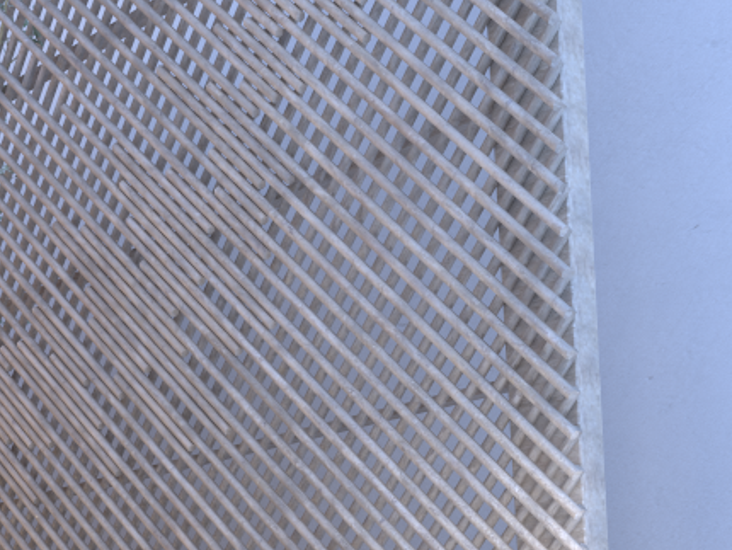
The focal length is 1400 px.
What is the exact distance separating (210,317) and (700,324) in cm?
170

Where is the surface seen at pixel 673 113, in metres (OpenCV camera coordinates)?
(1.05, -0.49, 5.43)

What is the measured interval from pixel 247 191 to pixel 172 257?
418mm

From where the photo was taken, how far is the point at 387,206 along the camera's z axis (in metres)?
4.91

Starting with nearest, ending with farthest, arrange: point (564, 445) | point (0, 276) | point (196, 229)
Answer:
point (564, 445) < point (196, 229) < point (0, 276)

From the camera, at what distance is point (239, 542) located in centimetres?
506

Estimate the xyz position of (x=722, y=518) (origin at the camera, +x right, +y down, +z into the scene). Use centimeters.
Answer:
(124, 78, 497)

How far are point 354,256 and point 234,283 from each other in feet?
1.80

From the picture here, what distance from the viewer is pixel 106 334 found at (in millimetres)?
5662

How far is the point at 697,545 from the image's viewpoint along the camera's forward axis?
502 cm

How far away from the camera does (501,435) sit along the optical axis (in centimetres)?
440

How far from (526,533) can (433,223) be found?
3.26 feet

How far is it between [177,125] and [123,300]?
0.62m

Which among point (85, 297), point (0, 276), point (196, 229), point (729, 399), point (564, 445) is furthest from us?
point (0, 276)

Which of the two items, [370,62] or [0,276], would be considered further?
[0,276]

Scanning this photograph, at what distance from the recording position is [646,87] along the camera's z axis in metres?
5.53

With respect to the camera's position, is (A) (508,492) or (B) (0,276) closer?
(A) (508,492)

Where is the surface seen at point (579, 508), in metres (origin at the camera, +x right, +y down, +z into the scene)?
(0.62, 0.63, 4.18)

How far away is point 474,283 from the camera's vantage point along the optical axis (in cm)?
600

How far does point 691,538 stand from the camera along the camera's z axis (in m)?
5.04

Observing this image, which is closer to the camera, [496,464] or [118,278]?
[496,464]

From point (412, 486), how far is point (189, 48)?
178 cm

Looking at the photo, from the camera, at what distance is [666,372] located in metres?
5.26
